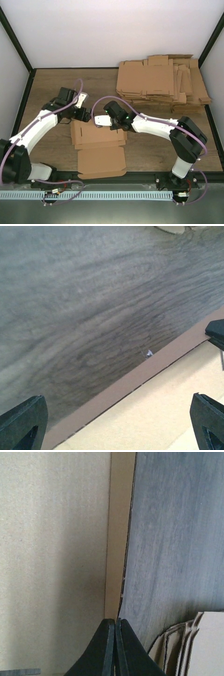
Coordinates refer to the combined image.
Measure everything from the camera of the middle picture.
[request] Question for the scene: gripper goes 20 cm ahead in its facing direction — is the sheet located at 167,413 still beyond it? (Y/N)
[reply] N
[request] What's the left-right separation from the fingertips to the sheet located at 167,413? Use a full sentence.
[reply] Measured sideways from the fingers, the position of the sheet located at 167,413 is 62 mm to the right.
